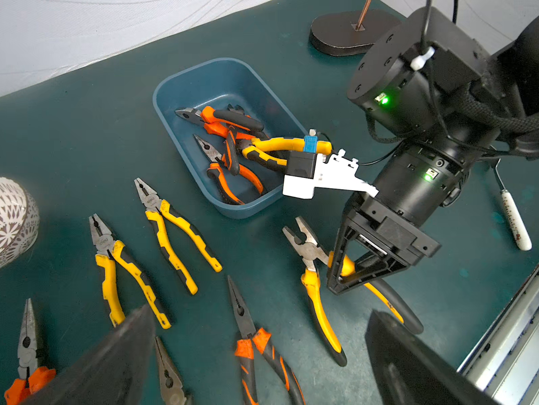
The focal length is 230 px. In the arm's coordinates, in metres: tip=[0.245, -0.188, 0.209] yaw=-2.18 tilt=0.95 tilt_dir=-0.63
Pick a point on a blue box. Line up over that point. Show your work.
Blue box: at (223, 82)
Going straight down, the gripper lands at: (255, 323)
Error right in the picture ≈ -0.062 m
Error up in the picture ≈ 0.355 m
Picture right, in the arm's axes = (cos(yaw), sin(yaw)) = (cos(-2.18), sin(-2.18)) = (-0.572, -0.820)
Picture up, in the arm's axes = (-sin(yaw), cos(yaw)) = (0.820, -0.572)
Move = error right · picture right + error up · picture up = -0.062 · (-0.572, -0.820) + 0.355 · (0.820, -0.572) = (0.327, -0.152) m
Goal = tip + move = (0.245, -0.188) + (0.327, -0.152) = (0.572, -0.340) m
Distance to move = √(0.327² + (-0.152)²) = 0.361 m
Lined up already (within 0.02 m)? 0.361 ≥ 0.02, so no
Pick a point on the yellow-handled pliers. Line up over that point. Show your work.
Yellow-handled pliers: at (160, 210)
Going straight down, the gripper lands at: (255, 323)
Error right in the picture ≈ -0.133 m
Error up in the picture ≈ 0.130 m
Picture right, in the arm's axes = (cos(yaw), sin(yaw)) = (cos(-2.18), sin(-2.18)) = (-0.572, -0.820)
Picture up, in the arm's axes = (-sin(yaw), cos(yaw)) = (0.820, -0.572)
Move = error right · picture right + error up · picture up = -0.133 · (-0.572, -0.820) + 0.130 · (0.820, -0.572) = (0.183, 0.035) m
Goal = tip + move = (0.245, -0.188) + (0.183, 0.035) = (0.428, -0.153) m
Distance to move = √(0.183² + 0.035²) = 0.186 m
Lined up already (within 0.02 m)? 0.186 ≥ 0.02, so no
